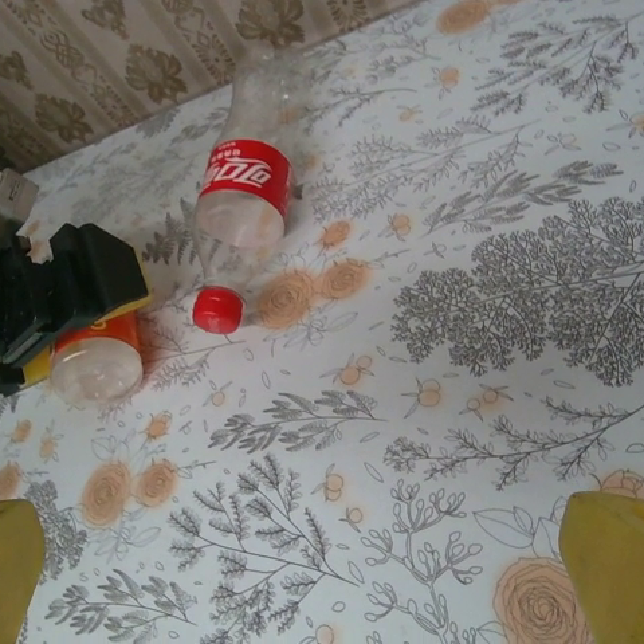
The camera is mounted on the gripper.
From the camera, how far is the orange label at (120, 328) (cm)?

Approx. 34.5 cm

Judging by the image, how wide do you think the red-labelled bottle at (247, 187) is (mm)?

Approx. 59 mm

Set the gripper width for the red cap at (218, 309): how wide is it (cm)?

Approx. 2.9 cm

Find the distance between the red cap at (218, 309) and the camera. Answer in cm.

Approx. 31.4 cm

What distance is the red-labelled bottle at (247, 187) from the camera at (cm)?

Approx. 33.5 cm

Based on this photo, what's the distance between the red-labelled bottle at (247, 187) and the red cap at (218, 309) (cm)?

Approx. 8.3 cm

